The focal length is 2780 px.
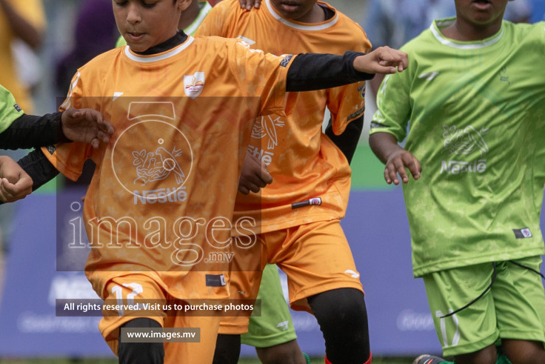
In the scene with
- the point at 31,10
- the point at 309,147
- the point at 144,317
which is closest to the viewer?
the point at 144,317

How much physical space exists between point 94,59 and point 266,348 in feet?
5.37

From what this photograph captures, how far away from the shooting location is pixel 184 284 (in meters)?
7.76

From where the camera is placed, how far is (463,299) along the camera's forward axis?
8997 millimetres

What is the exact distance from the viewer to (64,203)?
1679 cm

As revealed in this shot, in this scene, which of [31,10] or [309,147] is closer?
[309,147]

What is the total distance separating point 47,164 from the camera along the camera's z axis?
7939 millimetres

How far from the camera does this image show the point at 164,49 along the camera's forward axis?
25.8 ft

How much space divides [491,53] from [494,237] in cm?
62

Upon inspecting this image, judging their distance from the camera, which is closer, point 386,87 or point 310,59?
point 310,59

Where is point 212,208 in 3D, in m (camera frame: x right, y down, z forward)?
(-0.17, 0.08, 7.87)

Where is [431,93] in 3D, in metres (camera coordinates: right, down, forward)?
(0.52, -0.29, 9.20)

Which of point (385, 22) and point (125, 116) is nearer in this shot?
point (125, 116)

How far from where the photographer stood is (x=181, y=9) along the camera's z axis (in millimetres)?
7988

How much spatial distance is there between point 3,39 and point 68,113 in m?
8.01

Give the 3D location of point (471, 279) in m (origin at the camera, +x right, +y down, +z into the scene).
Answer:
(0.64, 0.32, 9.04)

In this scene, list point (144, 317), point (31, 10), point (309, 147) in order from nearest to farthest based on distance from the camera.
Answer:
1. point (144, 317)
2. point (309, 147)
3. point (31, 10)

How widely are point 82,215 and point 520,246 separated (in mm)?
1420

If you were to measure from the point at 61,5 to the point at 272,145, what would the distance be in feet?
65.4

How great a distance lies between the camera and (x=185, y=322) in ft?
25.3

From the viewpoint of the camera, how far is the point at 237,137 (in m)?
7.92

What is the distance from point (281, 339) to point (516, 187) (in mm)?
922

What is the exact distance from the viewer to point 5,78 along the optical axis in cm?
1552
